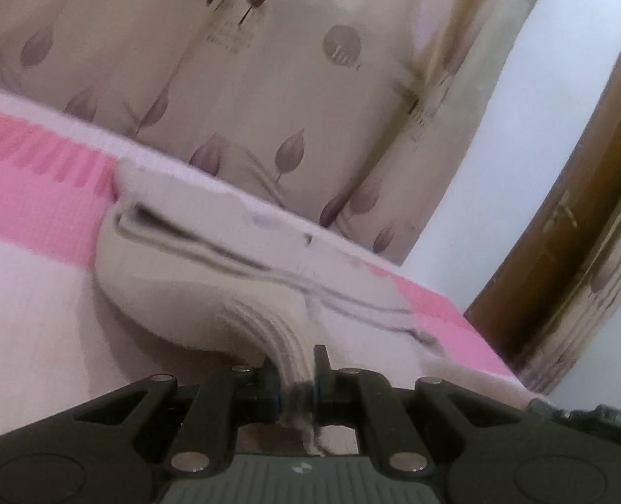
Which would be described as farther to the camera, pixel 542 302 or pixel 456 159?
pixel 542 302

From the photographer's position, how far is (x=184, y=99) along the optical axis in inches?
21.84

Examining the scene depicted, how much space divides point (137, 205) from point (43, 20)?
0.45 m

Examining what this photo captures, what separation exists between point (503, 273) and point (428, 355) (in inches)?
30.10

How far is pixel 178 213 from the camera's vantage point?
14.43 inches

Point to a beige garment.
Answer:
(186, 277)

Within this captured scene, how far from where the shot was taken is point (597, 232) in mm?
1130

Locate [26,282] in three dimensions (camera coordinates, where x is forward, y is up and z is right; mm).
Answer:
(196, -18, -190)

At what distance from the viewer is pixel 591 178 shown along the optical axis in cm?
99.1

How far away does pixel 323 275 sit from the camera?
494 mm

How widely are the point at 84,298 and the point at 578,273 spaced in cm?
151.4

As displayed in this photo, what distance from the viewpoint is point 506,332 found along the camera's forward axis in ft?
4.02

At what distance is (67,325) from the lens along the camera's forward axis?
19.2 centimetres

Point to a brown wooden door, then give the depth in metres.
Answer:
(604, 193), 1.044 metres

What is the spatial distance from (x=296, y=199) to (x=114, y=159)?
1.214 feet

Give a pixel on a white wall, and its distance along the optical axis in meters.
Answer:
(505,148), 0.835 meters

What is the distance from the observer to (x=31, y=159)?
1.094 feet

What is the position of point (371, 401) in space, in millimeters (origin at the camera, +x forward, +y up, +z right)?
(82, -35, 15)

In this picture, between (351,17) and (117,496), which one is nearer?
(117,496)

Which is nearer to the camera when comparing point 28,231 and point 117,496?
point 117,496
